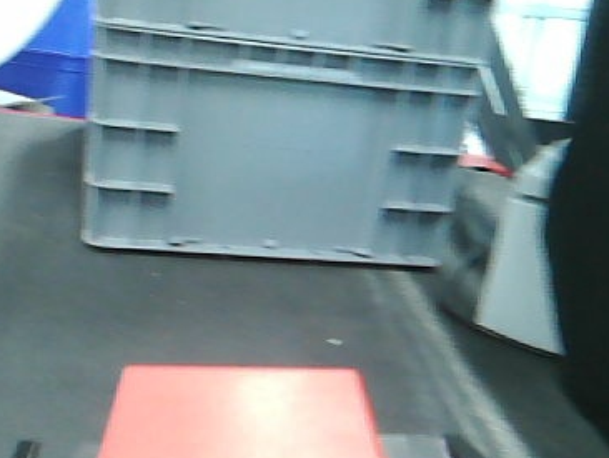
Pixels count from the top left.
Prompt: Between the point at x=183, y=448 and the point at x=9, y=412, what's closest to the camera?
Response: The point at x=183, y=448 is nearer.

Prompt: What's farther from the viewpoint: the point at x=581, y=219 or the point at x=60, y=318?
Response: The point at x=60, y=318 is farther.

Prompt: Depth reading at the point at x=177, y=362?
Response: The point at x=177, y=362 sits about 65.9 cm away.

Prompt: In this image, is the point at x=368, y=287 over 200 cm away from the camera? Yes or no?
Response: no

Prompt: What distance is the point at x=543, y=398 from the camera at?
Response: Looks like 69.5 cm.

